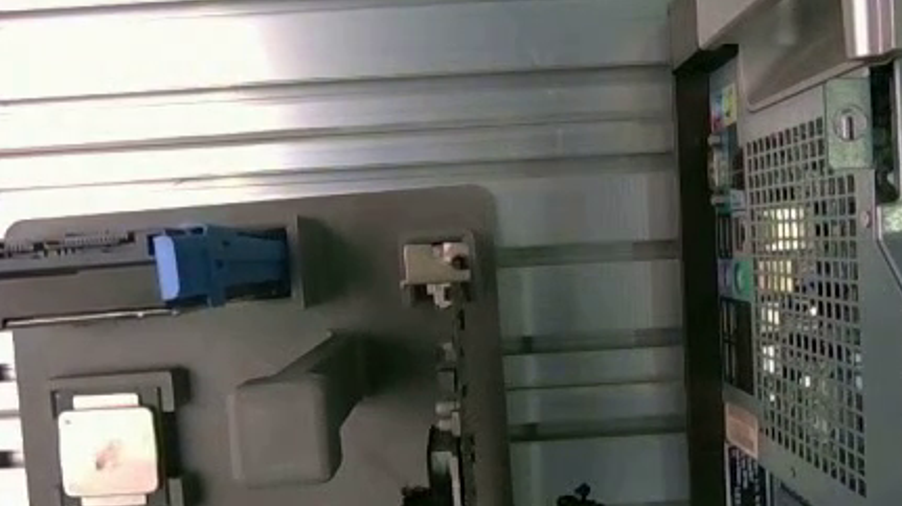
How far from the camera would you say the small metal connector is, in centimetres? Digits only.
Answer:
24.7
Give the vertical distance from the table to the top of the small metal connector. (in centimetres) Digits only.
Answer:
12.4
